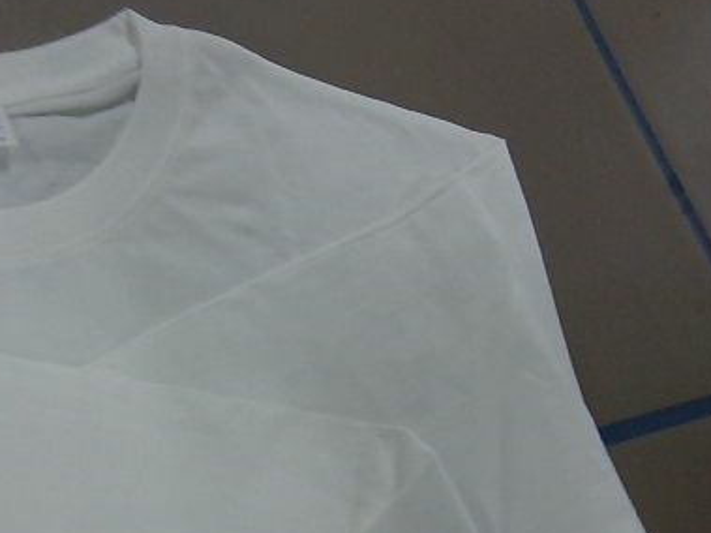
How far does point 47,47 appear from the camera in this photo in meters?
0.377

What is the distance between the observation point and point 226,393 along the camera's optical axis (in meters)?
0.339

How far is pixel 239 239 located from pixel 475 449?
138mm

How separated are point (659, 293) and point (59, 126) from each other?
12.95 inches

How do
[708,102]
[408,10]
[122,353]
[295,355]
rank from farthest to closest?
[708,102], [408,10], [295,355], [122,353]

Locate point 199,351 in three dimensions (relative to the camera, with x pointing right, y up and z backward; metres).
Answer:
(-0.062, -0.034, -0.342)

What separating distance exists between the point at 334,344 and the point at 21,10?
20.2 cm

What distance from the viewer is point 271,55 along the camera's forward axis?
0.440 metres

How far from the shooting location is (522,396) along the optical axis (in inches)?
16.24

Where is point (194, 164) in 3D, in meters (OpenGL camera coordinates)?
(-0.072, 0.046, -0.386)

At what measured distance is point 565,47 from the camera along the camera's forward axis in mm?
565

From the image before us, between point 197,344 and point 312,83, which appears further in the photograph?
point 312,83

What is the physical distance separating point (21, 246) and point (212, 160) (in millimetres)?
99

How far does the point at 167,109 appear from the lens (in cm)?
39.1

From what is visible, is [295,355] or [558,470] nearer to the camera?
[295,355]

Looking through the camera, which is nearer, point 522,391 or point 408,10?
point 522,391

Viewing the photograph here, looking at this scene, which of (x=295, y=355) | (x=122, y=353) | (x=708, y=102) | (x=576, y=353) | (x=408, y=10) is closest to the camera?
(x=122, y=353)

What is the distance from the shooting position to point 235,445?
0.330 m

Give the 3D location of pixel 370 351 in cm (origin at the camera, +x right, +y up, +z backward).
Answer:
(0.6, -3.7, -38.2)

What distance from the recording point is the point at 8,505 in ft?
0.918

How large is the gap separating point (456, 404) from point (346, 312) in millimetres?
64

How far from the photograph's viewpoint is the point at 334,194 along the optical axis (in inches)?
16.41

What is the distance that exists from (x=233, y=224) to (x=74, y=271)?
0.076 m
